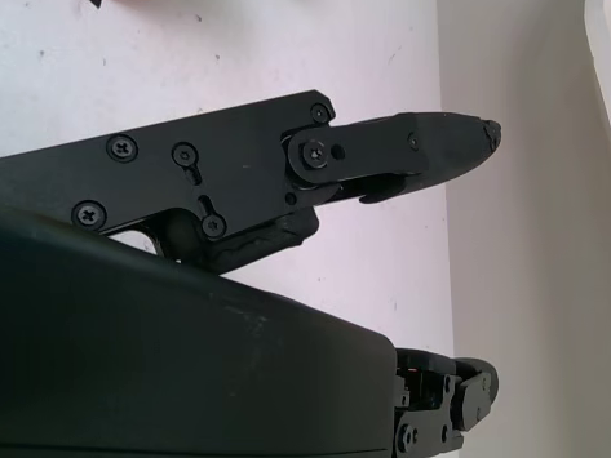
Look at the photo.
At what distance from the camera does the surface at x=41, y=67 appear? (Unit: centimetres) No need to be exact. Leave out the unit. 23
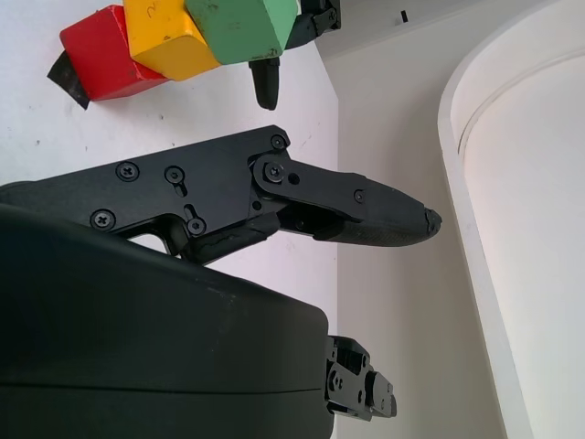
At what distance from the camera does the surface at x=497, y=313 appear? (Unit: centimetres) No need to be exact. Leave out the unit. 51
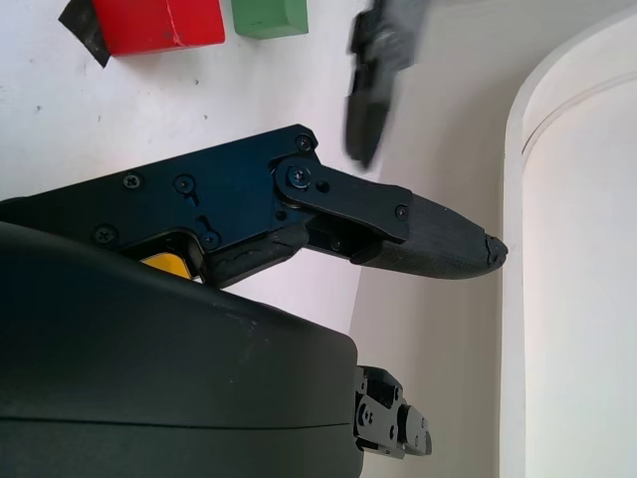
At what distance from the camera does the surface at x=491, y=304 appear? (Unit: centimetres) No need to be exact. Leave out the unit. 64
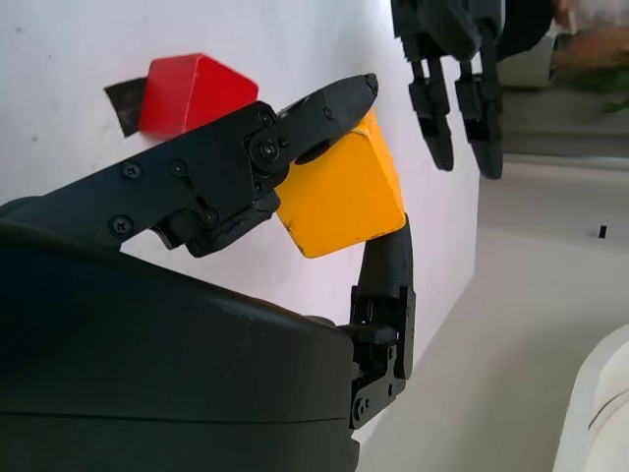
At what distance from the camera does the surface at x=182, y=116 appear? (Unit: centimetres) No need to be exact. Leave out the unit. 20
